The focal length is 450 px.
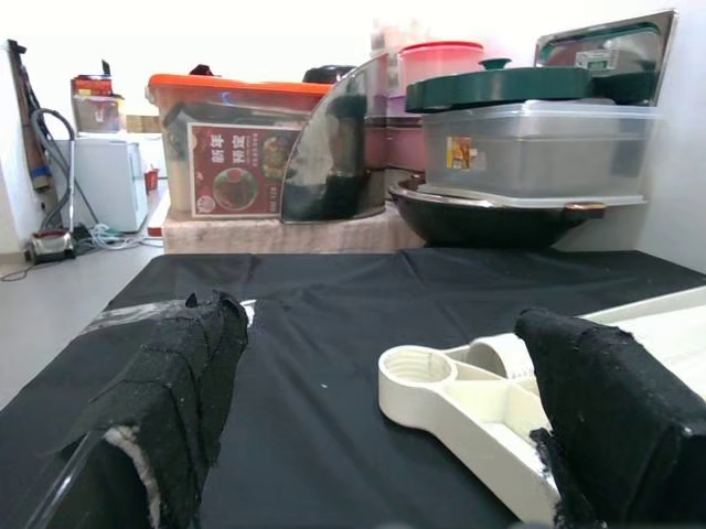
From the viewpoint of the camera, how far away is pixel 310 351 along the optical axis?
0.405 m

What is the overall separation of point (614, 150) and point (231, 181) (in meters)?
0.697

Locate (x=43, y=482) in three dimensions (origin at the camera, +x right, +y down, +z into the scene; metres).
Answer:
(-0.037, 0.026, 0.053)

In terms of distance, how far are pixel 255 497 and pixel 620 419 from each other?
0.229 meters

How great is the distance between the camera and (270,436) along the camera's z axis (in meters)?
0.294

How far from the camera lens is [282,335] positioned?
1.415 ft

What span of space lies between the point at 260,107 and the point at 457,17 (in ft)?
2.072

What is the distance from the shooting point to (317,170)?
3.070 feet

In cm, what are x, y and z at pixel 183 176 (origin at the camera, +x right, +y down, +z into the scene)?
(-34.9, -17.4, 90.2)

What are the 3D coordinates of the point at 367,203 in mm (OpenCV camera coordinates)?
(28, -138, 1036)

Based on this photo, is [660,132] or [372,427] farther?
[660,132]

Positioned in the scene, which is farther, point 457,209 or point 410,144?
point 410,144

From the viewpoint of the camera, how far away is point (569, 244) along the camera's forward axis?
2.602ft

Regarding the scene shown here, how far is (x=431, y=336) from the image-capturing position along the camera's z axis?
0.437 metres

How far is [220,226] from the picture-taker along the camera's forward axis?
89.5 centimetres

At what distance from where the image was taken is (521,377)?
306 mm

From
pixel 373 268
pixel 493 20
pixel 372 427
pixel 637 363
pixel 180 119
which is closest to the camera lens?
pixel 637 363

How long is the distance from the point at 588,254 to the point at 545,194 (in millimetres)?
137

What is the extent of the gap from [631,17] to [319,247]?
2.241 ft

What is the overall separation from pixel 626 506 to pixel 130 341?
426mm

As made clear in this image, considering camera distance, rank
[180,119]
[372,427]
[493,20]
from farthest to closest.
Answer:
[493,20] > [180,119] > [372,427]

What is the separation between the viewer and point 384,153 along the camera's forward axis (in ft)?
3.457

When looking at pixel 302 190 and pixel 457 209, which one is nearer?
pixel 457 209
